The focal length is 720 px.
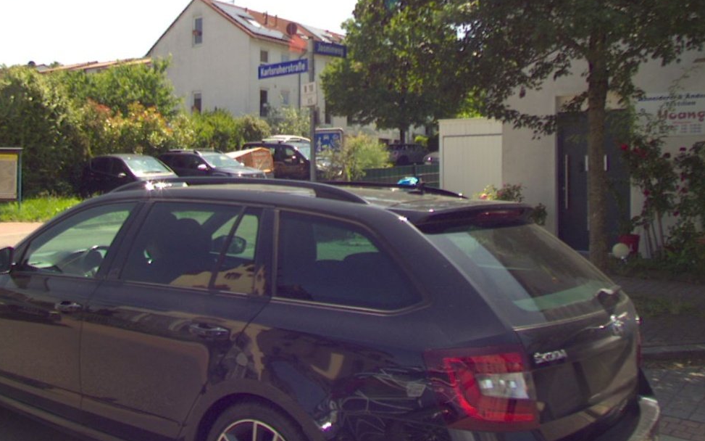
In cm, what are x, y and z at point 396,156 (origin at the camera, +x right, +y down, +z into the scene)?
(255, -380, 4419)

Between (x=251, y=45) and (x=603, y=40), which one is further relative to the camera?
(x=251, y=45)

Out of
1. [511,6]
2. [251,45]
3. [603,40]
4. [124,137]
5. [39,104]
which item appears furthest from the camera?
[251,45]

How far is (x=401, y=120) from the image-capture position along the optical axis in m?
43.3

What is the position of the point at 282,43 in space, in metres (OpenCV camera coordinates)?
(-5.17, -12.70, 52.16)

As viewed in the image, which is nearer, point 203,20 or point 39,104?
point 39,104

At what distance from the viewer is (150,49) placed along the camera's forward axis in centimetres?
5403

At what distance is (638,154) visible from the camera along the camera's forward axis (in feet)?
31.6

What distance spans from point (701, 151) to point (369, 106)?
35743mm

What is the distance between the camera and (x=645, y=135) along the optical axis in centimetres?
1049

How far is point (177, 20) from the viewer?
5256cm

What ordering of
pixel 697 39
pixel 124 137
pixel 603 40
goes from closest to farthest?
pixel 697 39 < pixel 603 40 < pixel 124 137

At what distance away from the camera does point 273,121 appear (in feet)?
164

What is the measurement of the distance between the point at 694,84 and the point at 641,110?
0.73m

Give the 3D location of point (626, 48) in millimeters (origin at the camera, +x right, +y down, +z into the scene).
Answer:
(2466, -1532, 6847)

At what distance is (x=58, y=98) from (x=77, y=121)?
93 cm

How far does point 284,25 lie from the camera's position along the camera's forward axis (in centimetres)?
5880

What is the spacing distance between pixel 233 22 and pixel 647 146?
44097 millimetres

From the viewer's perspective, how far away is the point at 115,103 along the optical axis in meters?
29.6

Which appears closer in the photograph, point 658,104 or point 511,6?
point 511,6

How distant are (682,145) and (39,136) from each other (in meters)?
16.7

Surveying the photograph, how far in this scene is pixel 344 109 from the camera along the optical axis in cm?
4837

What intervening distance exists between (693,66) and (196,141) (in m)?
18.4
